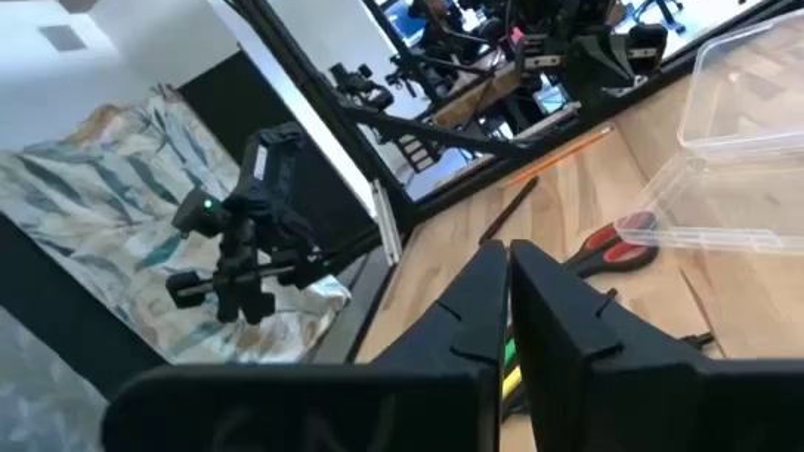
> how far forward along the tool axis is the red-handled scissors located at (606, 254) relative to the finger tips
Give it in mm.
291 mm.
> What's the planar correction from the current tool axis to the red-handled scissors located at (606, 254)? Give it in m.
Right by 0.111 m, down by 0.157 m.
